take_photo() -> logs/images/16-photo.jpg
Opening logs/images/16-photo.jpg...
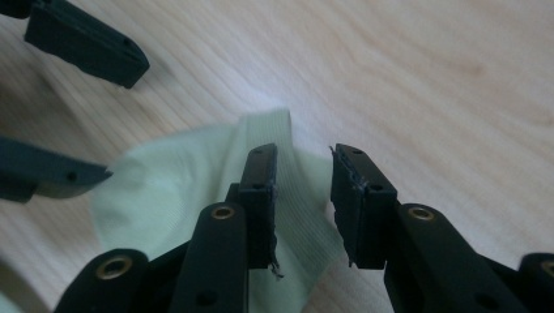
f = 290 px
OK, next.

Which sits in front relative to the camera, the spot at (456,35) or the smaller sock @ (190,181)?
the smaller sock @ (190,181)

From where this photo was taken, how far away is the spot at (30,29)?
roughly 109 mm

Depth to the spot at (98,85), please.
roughly 143 mm

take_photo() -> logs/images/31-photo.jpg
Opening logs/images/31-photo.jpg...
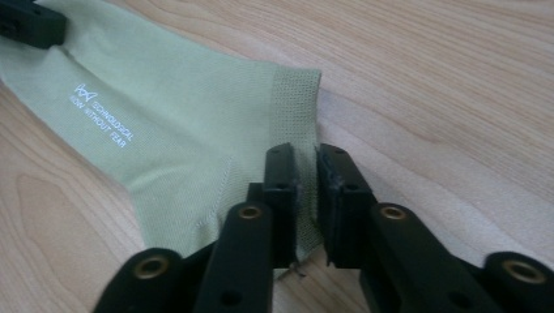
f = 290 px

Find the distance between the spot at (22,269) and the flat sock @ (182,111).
roughly 96 mm

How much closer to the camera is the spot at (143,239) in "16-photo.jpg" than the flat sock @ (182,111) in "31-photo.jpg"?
23 mm

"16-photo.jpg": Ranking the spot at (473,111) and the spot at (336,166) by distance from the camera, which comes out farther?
the spot at (473,111)

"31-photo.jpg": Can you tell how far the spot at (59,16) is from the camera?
roughly 151 mm

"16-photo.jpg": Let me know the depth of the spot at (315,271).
roughly 96 mm

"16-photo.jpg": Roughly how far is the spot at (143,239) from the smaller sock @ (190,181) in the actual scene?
roughly 25 mm

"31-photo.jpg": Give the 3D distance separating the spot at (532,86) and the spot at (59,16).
roughly 231 mm

